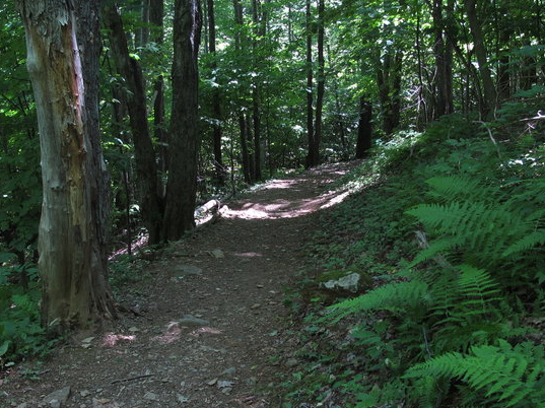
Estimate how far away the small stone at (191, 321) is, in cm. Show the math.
Edges: (177, 320), (209, 321)
Real size ≈ 38.0 cm
Size in pixels = √((209 − 177)² + (321 − 320)²) = 32 px
Focal length ≈ 470 px
Depth = focal length × real size ÷ size in pixels = 470 × 38.0 ÷ 32 = 558.1 cm
